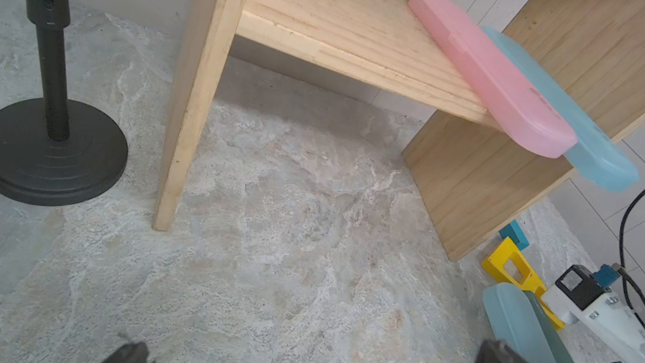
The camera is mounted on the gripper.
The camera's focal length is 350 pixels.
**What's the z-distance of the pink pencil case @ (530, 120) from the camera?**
0.265 metres

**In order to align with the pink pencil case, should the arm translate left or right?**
right

